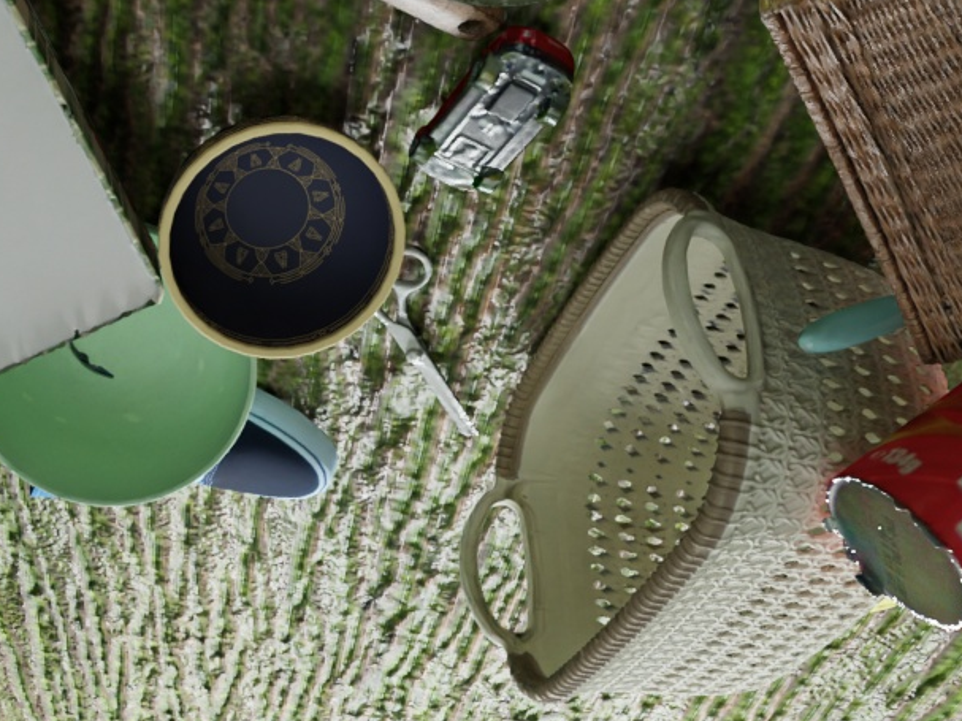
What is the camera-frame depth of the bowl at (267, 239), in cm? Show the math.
Edge pixels: (158, 239), (405, 239)
True size across the view ≈ 11.6 cm
Size in the image = 405 − 158 = 247 px
Focal length ≈ 1450 px
Distance = focal length × true size / size in the image = 1450 × 11.6 / 247 = 68.1 cm
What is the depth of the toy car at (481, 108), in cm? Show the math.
Edge pixels: (554, 38), (444, 184)
True size across the view ≈ 7.9 cm
Size in the image = √((554 − 444)² + (184 − 38)²) = 183 px
Distance = focal length × true size / size in the image = 1450 × 7.9 / 183 = 62.6 cm
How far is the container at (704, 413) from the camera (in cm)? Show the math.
Edge pixels: (717, 212), (535, 699)
True size across the view ≈ 24.0 cm
Size in the image = √((717 − 535)² + (699 − 212)²) = 520 px
Distance = focal length × true size / size in the image = 1450 × 24.0 / 520 = 66.9 cm
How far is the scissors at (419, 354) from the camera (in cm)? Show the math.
Edge pixels: (412, 246), (461, 434)
True size across the view ≈ 10.3 cm
Size in the image = √((461 − 412)² + (434 − 246)²) = 194 px
Distance = focal length × true size / size in the image = 1450 × 10.3 / 194 = 77.0 cm
